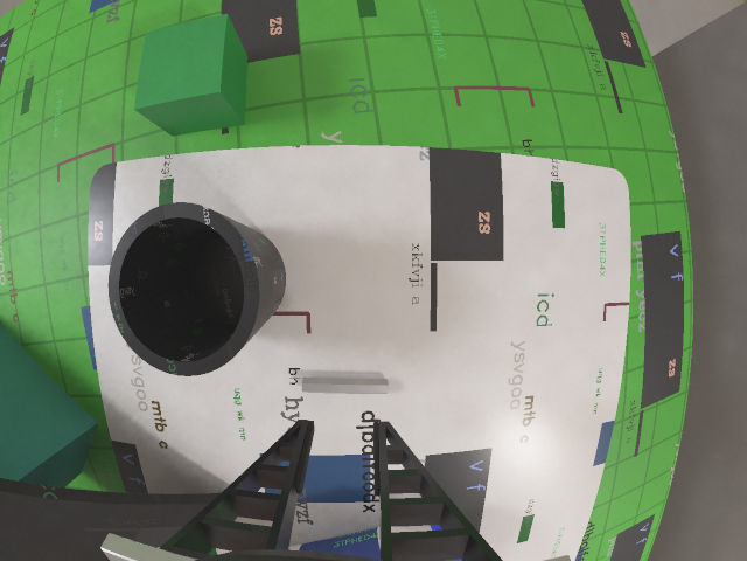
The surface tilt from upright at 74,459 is 0°.
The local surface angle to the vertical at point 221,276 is 90°.
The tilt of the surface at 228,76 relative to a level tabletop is 90°.
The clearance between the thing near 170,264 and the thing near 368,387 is 3.1cm.
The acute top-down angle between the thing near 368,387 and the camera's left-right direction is 2°.
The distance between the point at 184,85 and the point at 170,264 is 7.3cm.
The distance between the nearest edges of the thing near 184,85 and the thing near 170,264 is 4.8cm.
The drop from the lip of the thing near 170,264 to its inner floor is 5.7cm.
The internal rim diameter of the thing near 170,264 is 4.5cm.
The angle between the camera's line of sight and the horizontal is 84°.
